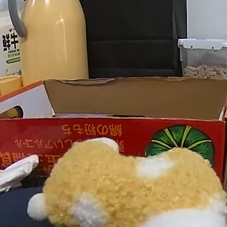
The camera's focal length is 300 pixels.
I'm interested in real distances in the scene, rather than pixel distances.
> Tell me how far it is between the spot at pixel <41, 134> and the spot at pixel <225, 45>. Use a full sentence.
Going straight from the spot at pixel <41, 134> to the spot at pixel <225, 45> covers 38.3 cm.
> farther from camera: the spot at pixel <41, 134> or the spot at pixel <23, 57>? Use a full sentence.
Comparing the spot at pixel <23, 57> and the spot at pixel <41, 134>, the more distant object is the spot at pixel <23, 57>.
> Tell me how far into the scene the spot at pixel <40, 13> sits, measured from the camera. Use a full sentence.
Seen from the camera, the spot at pixel <40, 13> lies at a depth of 55.2 cm.
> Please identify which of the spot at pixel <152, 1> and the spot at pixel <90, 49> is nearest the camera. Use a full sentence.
In this photo, of the spot at pixel <152, 1> and the spot at pixel <90, 49>, the one closer to the camera is the spot at pixel <152, 1>.
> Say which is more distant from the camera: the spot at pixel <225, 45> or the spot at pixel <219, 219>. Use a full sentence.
Depth comparison of the spot at pixel <225, 45> and the spot at pixel <219, 219>: the farther is the spot at pixel <225, 45>.
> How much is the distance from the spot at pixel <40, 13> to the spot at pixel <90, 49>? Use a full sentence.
The estimated distance from the spot at pixel <90, 49> to the spot at pixel <40, 13> is 16.9 cm.
